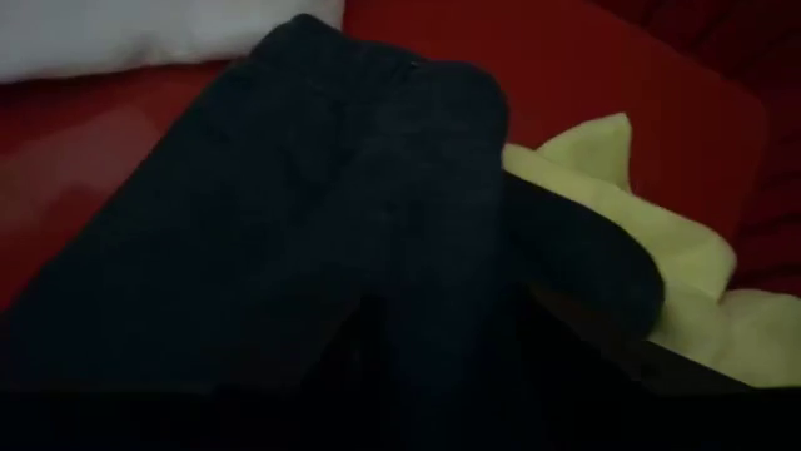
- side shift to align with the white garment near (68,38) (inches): 6.5 to the left
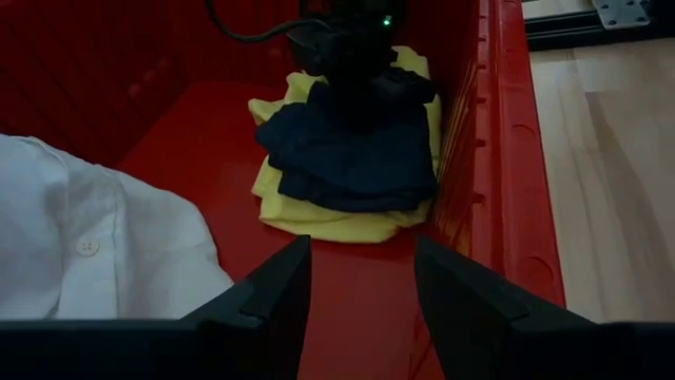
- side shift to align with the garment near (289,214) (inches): 2.0 to the left
